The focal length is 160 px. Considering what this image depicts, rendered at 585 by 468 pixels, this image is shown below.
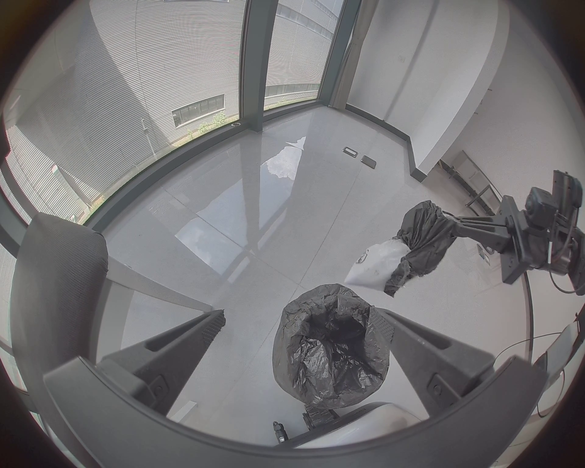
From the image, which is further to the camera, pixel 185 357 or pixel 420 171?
pixel 420 171

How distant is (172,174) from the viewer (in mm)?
690

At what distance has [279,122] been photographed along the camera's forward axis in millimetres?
1189

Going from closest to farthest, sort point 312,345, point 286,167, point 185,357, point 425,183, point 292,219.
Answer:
1. point 185,357
2. point 312,345
3. point 292,219
4. point 286,167
5. point 425,183

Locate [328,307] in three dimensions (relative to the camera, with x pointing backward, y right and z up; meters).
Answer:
(-0.300, 0.074, -0.150)

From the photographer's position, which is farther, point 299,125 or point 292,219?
point 299,125

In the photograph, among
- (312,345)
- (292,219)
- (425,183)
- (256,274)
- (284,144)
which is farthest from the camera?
(425,183)

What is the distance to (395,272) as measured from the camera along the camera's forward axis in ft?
0.698

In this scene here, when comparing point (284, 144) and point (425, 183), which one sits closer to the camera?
point (284, 144)

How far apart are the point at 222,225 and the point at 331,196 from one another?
0.547m

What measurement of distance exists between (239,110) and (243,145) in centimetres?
30.5

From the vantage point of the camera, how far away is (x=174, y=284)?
45.0cm

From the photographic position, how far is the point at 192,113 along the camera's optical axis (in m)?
0.640

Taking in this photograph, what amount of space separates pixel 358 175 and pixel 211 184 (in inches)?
34.93

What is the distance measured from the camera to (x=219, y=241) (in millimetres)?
567

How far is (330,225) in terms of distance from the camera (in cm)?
70.0

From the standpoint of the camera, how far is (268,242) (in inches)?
23.73

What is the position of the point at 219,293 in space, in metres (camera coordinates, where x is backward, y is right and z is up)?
(-0.474, -0.237, -0.194)

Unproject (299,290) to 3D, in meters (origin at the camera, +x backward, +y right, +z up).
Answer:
(-0.531, 0.028, -0.196)

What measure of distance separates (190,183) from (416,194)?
5.000ft

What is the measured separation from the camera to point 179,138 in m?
0.671

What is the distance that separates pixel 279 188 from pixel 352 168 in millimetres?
577

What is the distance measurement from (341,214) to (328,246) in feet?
0.668
